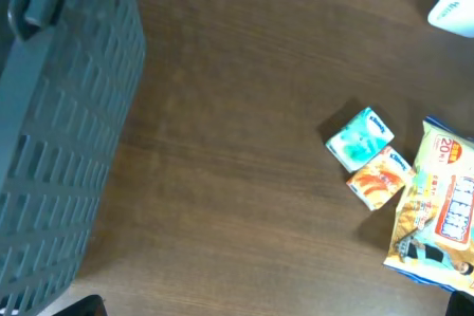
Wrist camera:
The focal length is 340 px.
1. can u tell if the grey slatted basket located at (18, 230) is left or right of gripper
left
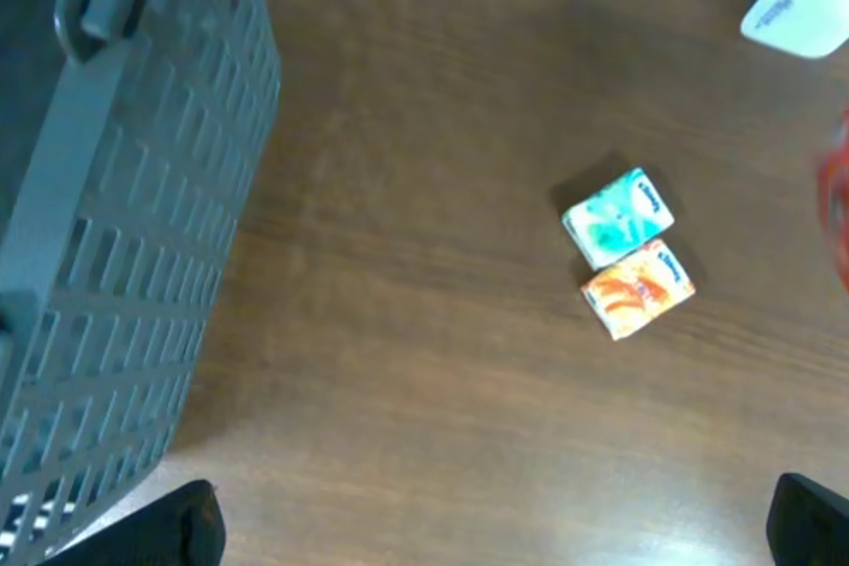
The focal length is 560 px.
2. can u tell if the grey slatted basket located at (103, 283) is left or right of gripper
left
